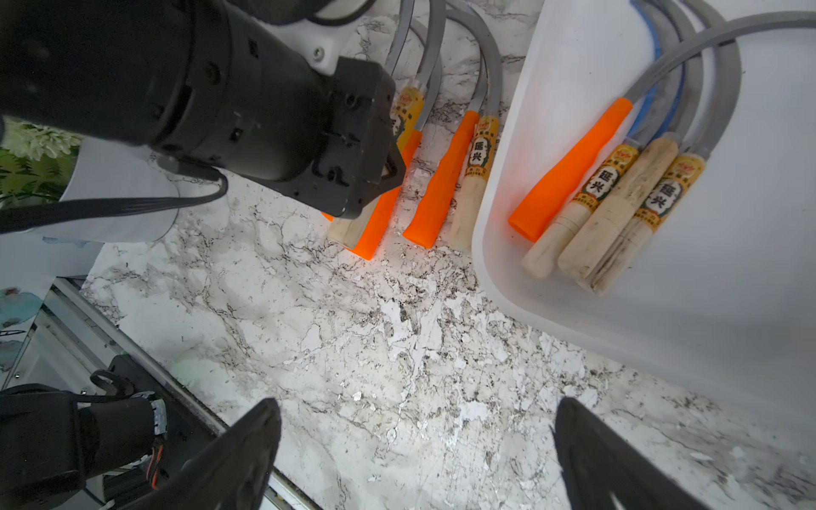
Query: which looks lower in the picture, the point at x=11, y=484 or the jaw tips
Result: the point at x=11, y=484
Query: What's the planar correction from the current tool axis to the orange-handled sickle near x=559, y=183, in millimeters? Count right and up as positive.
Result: +135, +24
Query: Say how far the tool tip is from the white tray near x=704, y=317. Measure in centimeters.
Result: 25.7
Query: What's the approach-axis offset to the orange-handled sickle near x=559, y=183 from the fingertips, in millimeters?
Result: 199
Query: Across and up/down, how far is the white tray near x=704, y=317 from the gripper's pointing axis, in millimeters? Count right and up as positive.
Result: +225, -51
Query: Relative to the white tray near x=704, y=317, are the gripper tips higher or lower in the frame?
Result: lower
